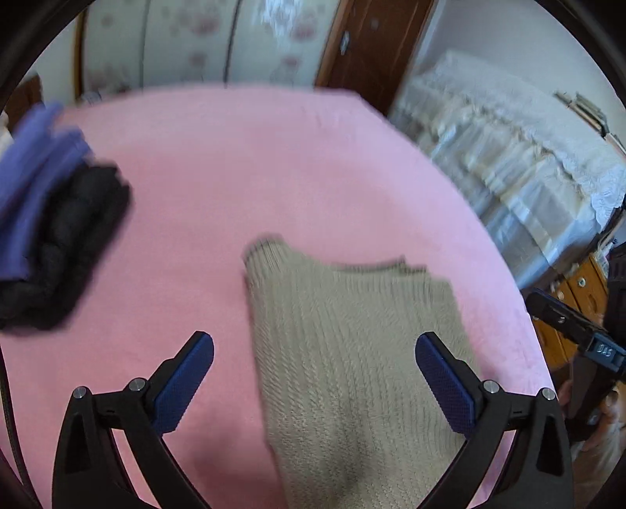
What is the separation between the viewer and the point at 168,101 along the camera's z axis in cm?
59.1

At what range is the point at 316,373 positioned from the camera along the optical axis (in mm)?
216

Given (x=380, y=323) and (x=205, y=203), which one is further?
(x=205, y=203)

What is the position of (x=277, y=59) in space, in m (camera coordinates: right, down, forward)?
(-0.242, -1.477, 1.249)

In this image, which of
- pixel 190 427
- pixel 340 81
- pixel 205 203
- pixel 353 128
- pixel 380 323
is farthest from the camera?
pixel 340 81

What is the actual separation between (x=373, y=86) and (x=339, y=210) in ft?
8.216

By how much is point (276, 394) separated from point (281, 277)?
126 millimetres

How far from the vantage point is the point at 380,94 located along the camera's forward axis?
2.095 meters

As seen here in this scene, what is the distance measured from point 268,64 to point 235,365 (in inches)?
74.04

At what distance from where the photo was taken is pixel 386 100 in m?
2.167

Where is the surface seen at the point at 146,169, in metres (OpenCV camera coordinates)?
(-0.318, -0.183, 0.357)

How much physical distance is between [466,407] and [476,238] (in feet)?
1.954

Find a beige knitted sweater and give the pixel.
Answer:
(352,352)

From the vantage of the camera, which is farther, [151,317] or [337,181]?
[337,181]

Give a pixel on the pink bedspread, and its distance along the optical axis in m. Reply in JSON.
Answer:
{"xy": [235, 176], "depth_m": 0.402}

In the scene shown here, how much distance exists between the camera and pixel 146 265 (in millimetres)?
256

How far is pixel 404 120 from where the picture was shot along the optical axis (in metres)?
1.300

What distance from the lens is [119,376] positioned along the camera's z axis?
0.163 metres

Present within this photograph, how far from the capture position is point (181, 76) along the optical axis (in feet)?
3.710
